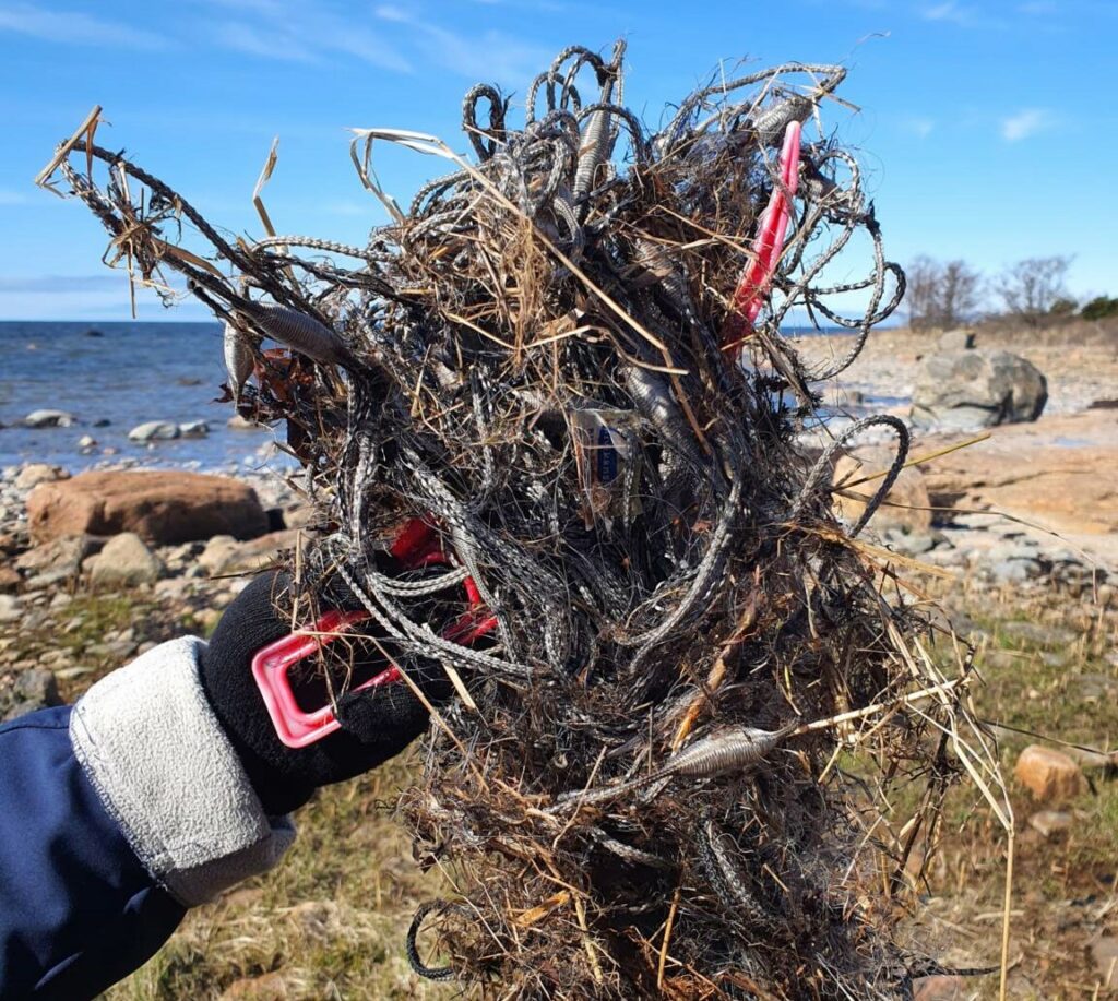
1. What's the depth of the black glove at pixel (356, 712) in this frame (cm)? Answer in a sentence.
The range from the camera to the black glove at pixel (356, 712) is 68.1 centimeters.
2. Quick check: the black glove at pixel (356, 712) wider than 5 centimeters?
yep
3. Guess how far the grey fleece cuff at pixel (174, 776) is from the lens. In cm, please. Answer in a sentence.
Along the camera's viewing axis, the grey fleece cuff at pixel (174, 776) is 67.8 centimeters out.
4. How far do you reckon the grey fleece cuff at pixel (174, 776) is from the pink plastic handle at pixel (337, 623) (cm)? Answer in a sentence.
The grey fleece cuff at pixel (174, 776) and the pink plastic handle at pixel (337, 623) sit about 11.3 centimeters from each other.
